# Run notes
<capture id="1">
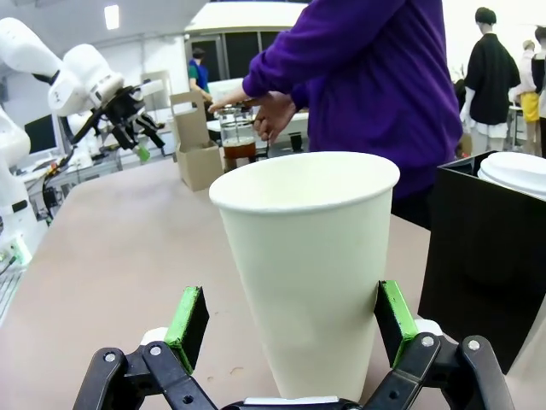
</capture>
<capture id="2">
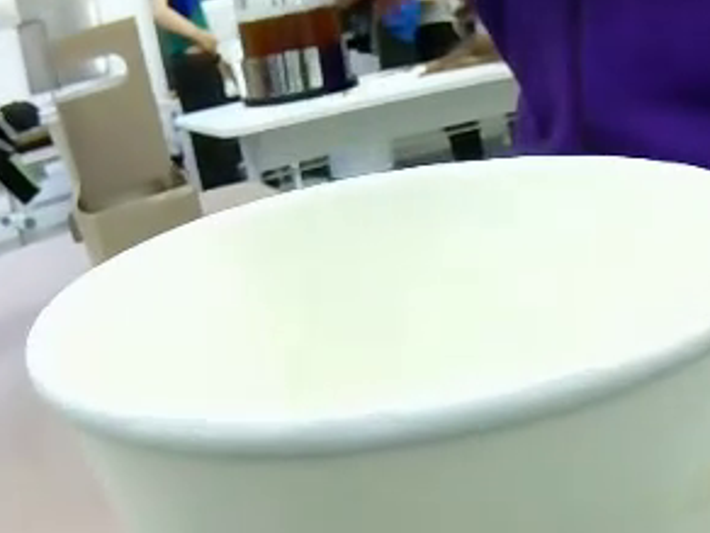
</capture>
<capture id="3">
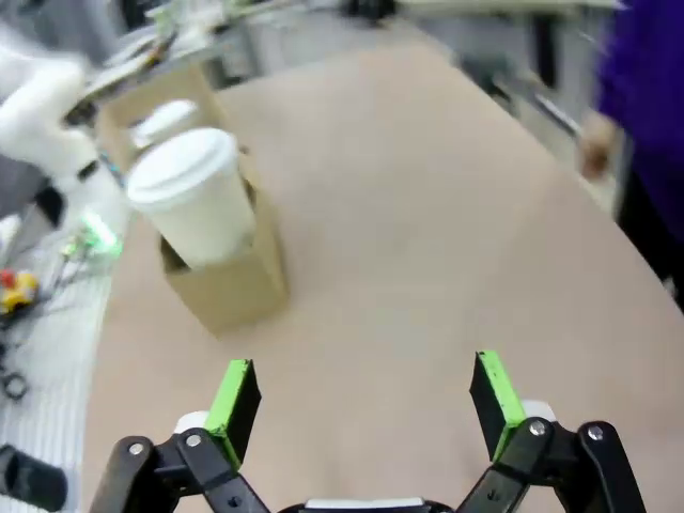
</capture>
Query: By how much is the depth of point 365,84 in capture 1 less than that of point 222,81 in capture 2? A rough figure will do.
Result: 410 centimeters.
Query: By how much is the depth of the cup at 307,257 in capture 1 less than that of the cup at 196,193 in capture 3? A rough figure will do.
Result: 15 centimeters.
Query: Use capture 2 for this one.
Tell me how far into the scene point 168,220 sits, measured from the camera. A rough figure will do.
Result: 64 centimeters.
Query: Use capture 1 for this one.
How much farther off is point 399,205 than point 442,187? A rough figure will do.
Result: 38 centimeters.
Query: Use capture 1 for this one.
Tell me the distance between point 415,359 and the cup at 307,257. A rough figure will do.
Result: 5 centimeters.
